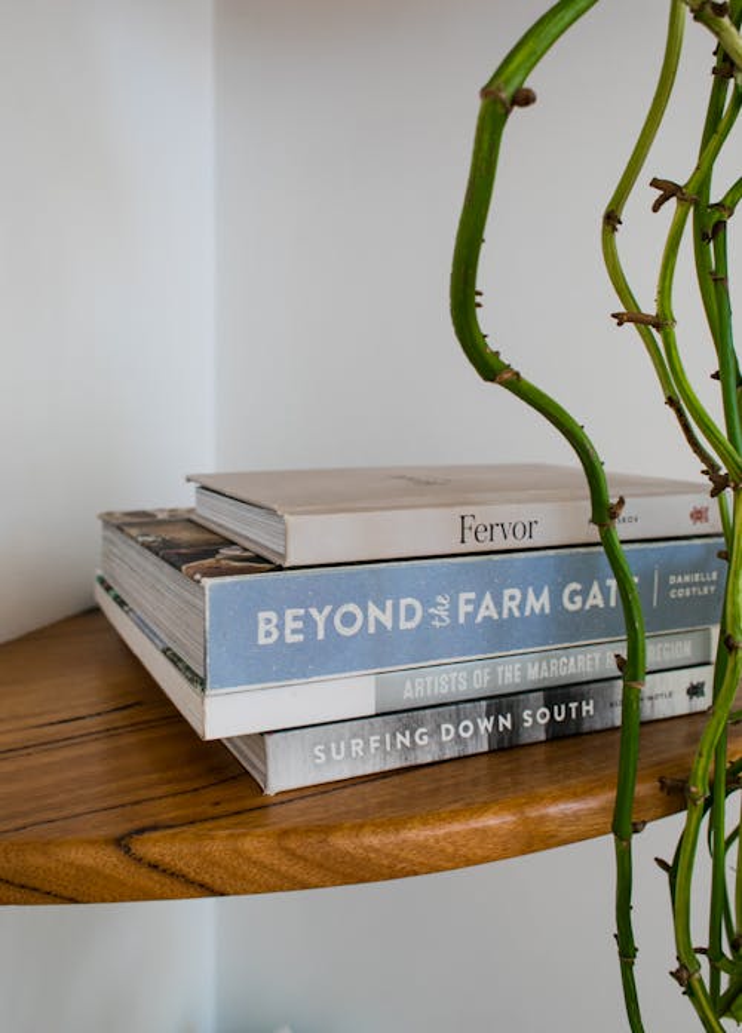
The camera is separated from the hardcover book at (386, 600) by 28 inches.
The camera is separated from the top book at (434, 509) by 28 inches.
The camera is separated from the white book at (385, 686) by 28 inches.
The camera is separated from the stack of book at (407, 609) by 28 inches.
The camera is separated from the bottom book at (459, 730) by 28 inches.
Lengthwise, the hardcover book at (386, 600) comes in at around 11 inches.
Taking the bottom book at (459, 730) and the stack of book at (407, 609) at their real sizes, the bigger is the stack of book.
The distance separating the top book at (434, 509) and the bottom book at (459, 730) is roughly 4 inches.
